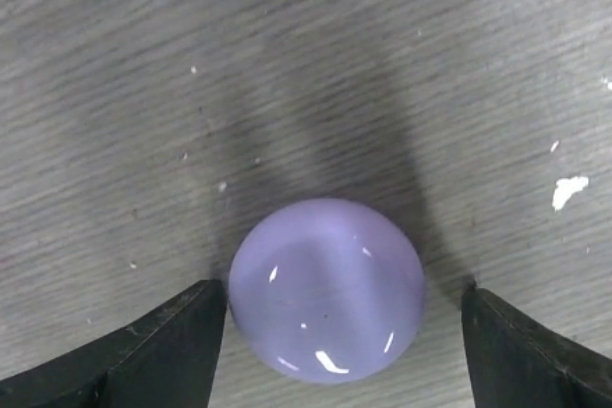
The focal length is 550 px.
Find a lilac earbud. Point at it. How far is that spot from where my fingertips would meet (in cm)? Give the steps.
Where the fingertips would meet: at (340, 295), depth ~ 14.9 cm
Lilac earbud: at (325, 280), depth ~ 12.7 cm
Forward = object depth - fingertip depth = 12.7 - 14.9 = -2.2 cm
Right of the fingertips ~ -0.3 cm
Down from the fingertips ~ -0.6 cm
Distance = sqrt(forward**2 + right**2 + down**2) = sqrt((-2.2)**2 + (-0.3)**2 + (-0.6)**2) = 2.3 cm
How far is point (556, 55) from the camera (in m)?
0.13
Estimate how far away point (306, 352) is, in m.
0.13
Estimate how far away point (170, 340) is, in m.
0.10
